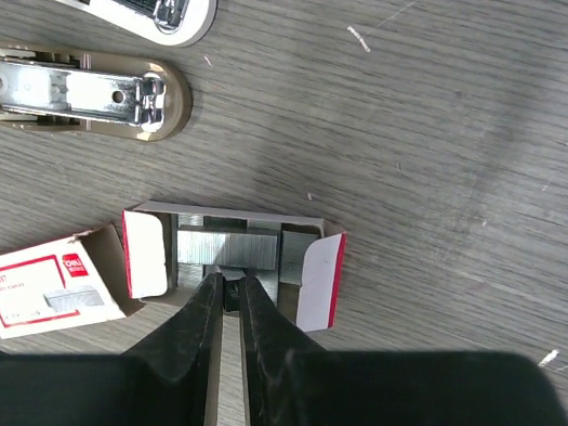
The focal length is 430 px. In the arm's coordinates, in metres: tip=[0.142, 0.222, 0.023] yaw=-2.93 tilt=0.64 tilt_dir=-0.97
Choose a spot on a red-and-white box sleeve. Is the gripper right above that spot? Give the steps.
Red-and-white box sleeve: at (43, 284)
Where the gripper would land: (242, 270)
Offset right in the picture: about -0.079 m
Offset up in the picture: about -0.009 m
Picture right, in the arm's axes = (cos(yaw), sin(yaw)) = (cos(-2.93), sin(-2.93)) = (-0.978, -0.210)
Picture up, in the arm's axes = (-sin(yaw), cos(yaw)) = (0.210, -0.978)
Move = offset right * picture right + offset up * picture up = -0.079 * (-0.978, -0.210) + (-0.009) * (0.210, -0.978) = (0.075, 0.025) m
New position = tip + move = (0.142, 0.222) + (0.075, 0.025) = (0.217, 0.247) m
Length of the move = sqrt(0.075^2 + 0.025^2) = 0.079 m
Lined up (within 0.02 m)? 0.079 >= 0.02, so no
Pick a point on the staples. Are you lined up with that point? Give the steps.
Staples: at (227, 246)
Where the gripper would land: (242, 270)
Offset right in the picture: about -0.002 m
Offset up in the picture: about 0.013 m
Picture right, in the arm's axes = (cos(yaw), sin(yaw)) = (cos(-2.93), sin(-2.93)) = (-0.978, -0.210)
Picture up, in the arm's axes = (-sin(yaw), cos(yaw)) = (0.210, -0.978)
Move = offset right * picture right + offset up * picture up = -0.002 * (-0.978, -0.210) + 0.013 * (0.210, -0.978) = (0.005, -0.012) m
New position = tip + move = (0.142, 0.222) + (0.005, -0.012) = (0.147, 0.210) m
Length of the move = sqrt(0.005^2 + (-0.012)^2) = 0.013 m
Lined up (within 0.02 m)? 0.013 < 0.02, so yes
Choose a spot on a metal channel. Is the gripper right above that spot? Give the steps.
Metal channel: at (49, 89)
Where the gripper would land: (242, 270)
Offset right in the picture: about -0.061 m
Offset up in the picture: about 0.065 m
Picture right, in the arm's axes = (cos(yaw), sin(yaw)) = (cos(-2.93), sin(-2.93)) = (-0.978, -0.210)
Picture up, in the arm's axes = (-sin(yaw), cos(yaw)) = (0.210, -0.978)
Move = offset right * picture right + offset up * picture up = -0.061 * (-0.978, -0.210) + 0.065 * (0.210, -0.978) = (0.073, -0.051) m
New position = tip + move = (0.142, 0.222) + (0.073, -0.051) = (0.215, 0.171) m
Length of the move = sqrt(0.073^2 + (-0.051)^2) = 0.089 m
Lined up (within 0.02 m)? 0.089 >= 0.02, so no
